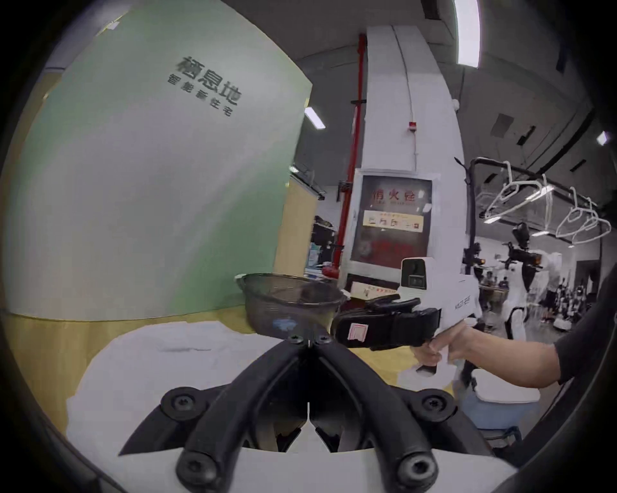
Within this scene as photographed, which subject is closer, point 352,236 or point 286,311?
point 286,311

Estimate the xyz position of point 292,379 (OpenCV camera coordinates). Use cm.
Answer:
(-0.7, 6.1, 7.1)

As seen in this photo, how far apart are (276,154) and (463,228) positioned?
152.7 centimetres

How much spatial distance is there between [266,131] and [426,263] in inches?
32.62

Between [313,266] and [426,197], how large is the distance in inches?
55.56

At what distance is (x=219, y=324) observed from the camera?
0.48 metres

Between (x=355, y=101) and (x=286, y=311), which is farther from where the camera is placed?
(x=355, y=101)

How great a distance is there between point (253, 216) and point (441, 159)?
1.67 metres

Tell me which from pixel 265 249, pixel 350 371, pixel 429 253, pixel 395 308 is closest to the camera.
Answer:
pixel 350 371

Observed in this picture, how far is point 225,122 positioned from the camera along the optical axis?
53.5 cm

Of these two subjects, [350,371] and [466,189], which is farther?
[466,189]

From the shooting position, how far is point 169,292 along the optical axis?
45.8 cm

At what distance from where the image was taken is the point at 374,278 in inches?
50.24

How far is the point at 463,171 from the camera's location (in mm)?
1171

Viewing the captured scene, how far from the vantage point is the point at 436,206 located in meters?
1.09

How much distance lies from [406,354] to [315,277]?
124.2cm

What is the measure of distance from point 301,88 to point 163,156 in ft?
3.08

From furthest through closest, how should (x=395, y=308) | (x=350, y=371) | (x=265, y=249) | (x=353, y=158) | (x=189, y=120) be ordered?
(x=353, y=158) > (x=265, y=249) > (x=189, y=120) > (x=395, y=308) > (x=350, y=371)

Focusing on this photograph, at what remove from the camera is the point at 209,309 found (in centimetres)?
59.3

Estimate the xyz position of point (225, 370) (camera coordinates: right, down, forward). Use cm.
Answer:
(-17.8, 26.3, 30.8)

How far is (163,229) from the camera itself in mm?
429

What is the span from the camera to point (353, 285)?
4.411 ft

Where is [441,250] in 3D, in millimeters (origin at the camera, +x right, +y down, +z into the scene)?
(1086, 24, 1247)
